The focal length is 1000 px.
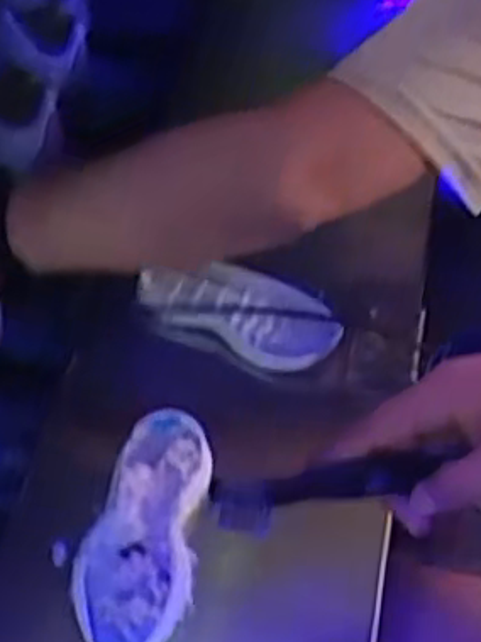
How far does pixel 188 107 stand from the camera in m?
1.049

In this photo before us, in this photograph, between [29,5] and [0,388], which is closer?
[0,388]

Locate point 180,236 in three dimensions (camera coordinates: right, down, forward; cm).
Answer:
(-3.7, -5.1, 63.7)

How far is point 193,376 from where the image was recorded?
80.0 cm

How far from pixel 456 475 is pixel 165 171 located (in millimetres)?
257

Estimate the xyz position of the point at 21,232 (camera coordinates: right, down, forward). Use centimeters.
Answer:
(-13.7, -5.3, 64.0)

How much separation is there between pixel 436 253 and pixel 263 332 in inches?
6.37

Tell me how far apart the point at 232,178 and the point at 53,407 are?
28.0 centimetres

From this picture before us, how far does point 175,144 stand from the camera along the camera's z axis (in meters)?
0.608

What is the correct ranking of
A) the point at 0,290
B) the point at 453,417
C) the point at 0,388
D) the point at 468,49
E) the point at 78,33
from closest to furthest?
1. the point at 453,417
2. the point at 468,49
3. the point at 0,290
4. the point at 0,388
5. the point at 78,33

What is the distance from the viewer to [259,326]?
730 mm

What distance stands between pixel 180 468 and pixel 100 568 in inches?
3.71

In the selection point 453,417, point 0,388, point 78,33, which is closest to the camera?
point 453,417

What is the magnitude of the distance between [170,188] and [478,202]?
0.209 meters

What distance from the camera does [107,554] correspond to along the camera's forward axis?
594mm

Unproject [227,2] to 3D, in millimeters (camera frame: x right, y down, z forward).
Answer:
(-14, -363, 1224)

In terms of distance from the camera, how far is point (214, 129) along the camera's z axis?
1.978 feet

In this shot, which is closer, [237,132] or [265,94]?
[237,132]

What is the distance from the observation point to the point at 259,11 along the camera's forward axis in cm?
122.5

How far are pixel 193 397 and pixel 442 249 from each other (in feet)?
0.752

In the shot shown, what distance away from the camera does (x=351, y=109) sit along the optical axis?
60.2cm

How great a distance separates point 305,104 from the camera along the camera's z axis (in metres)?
0.602

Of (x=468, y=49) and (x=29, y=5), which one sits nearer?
(x=468, y=49)
